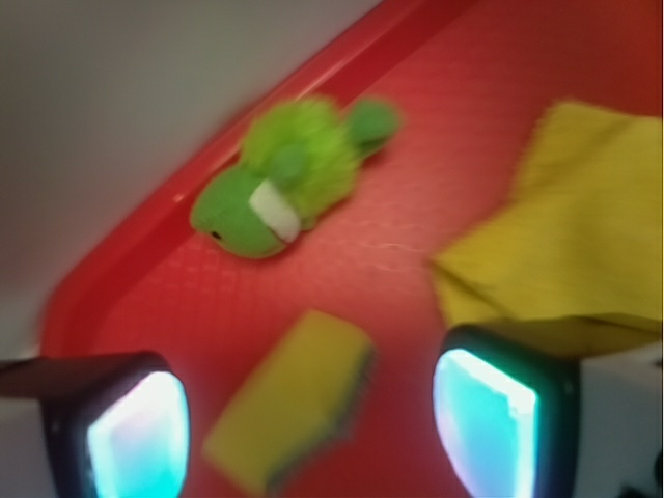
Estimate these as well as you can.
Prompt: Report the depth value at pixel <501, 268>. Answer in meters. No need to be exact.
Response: 0.11 meters

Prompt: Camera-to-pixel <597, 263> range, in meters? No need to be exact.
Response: 0.11 meters

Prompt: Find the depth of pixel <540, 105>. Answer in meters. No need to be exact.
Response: 0.13 meters

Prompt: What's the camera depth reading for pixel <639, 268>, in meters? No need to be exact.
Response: 0.10 meters

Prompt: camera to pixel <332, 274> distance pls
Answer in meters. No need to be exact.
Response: 0.13 meters

